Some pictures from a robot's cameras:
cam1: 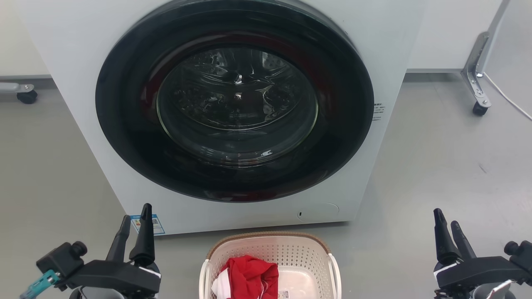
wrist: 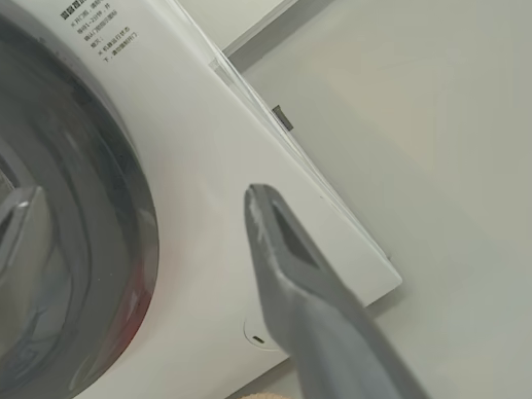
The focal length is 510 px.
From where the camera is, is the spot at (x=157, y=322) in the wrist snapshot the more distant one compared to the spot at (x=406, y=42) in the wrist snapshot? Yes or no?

no

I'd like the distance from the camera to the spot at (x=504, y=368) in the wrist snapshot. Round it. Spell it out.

fifty-one centimetres

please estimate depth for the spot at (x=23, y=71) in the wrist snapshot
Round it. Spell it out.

thirty centimetres

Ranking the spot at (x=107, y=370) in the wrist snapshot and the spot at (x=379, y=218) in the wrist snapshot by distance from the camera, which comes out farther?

the spot at (x=379, y=218) in the wrist snapshot

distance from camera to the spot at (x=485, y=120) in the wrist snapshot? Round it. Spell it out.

sixty-eight centimetres

